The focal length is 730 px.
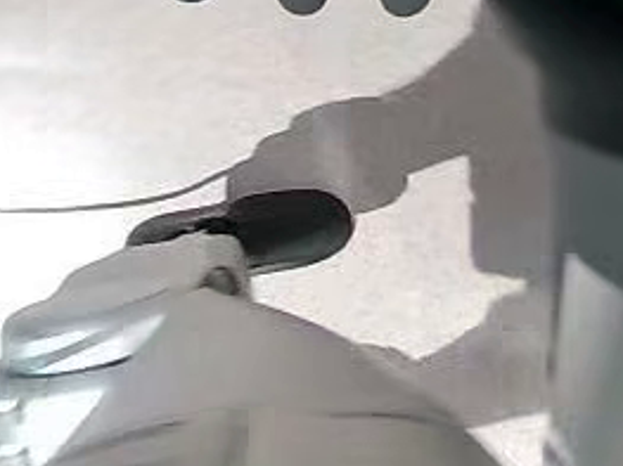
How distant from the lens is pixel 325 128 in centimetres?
68.3

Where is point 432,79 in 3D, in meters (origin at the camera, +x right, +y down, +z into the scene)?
(0.116, -0.149, 0.687)

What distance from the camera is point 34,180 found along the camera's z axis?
25.77 inches

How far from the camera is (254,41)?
2.196 feet

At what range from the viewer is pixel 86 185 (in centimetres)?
66.0

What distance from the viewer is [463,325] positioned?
28.08 inches

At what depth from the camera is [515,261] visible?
0.71 meters

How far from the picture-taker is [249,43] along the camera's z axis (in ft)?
2.19

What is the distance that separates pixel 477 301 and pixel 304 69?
0.28 metres

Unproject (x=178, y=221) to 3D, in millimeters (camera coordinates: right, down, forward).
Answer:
(-122, -12, 674)

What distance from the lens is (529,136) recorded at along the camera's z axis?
699mm

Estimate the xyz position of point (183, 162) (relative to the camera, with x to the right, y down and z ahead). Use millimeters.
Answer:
(-117, -66, 670)

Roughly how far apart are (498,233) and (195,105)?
31.5 cm

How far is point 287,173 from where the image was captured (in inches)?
26.98
